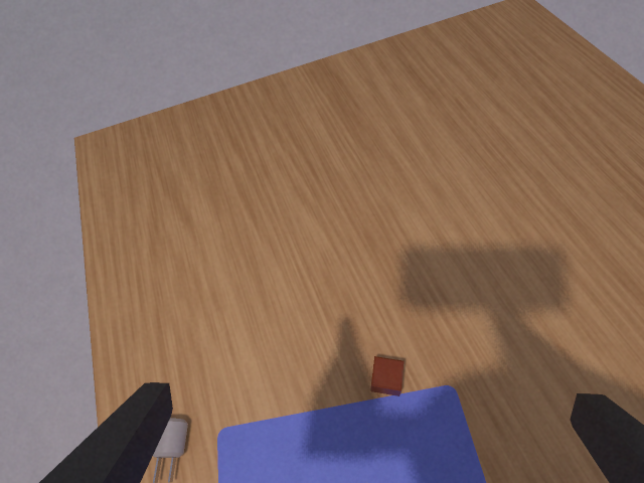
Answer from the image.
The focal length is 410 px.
i need the depth for the point at column 99, row 107 Approx. 171.1 centimetres.
For the point at column 13, row 43 and the point at column 187, row 389, which is farther from the camera? The point at column 13, row 43.
Distance, the point at column 13, row 43 to the charger at column 170, row 446? Approx. 246.7 centimetres.
Camera-to-cube at column 387, row 376 range? Approx. 35.0 centimetres.
how far away is the point at column 392, row 190 from the cube at column 387, row 376 Approx. 22.3 centimetres.
Compute the norm of the vector from the point at column 387, row 344 to the point at column 99, row 107. Approx. 178.1 centimetres.
I'd like the distance from the camera to the charger at column 170, row 446. Approx. 33.9 centimetres.
